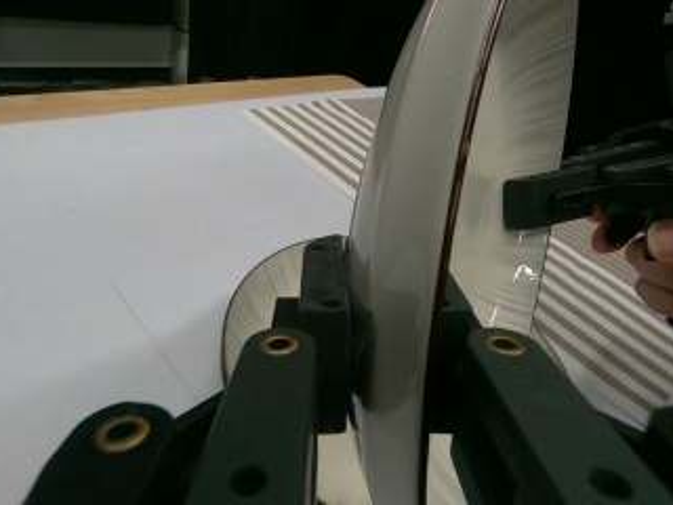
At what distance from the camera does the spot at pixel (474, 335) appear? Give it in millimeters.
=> 76 mm
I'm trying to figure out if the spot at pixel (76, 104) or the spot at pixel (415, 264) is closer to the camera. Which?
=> The spot at pixel (415, 264)
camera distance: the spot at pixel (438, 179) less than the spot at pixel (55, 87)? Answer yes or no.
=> Yes
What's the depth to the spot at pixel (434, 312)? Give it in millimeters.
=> 73 mm
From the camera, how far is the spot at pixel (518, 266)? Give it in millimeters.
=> 222 mm
